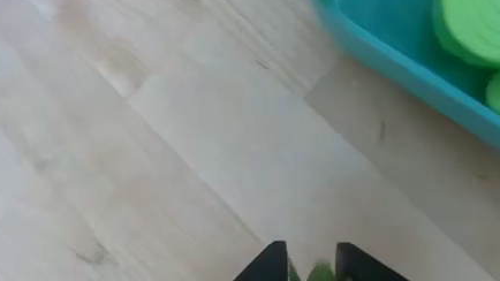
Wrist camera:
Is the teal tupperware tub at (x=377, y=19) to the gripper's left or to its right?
right
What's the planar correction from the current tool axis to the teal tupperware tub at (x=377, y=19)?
2.2 centimeters to the right, then 6.9 centimeters up
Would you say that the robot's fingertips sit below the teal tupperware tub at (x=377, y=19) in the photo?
yes
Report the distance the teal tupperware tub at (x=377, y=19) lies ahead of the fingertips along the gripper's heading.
4.3 centimeters
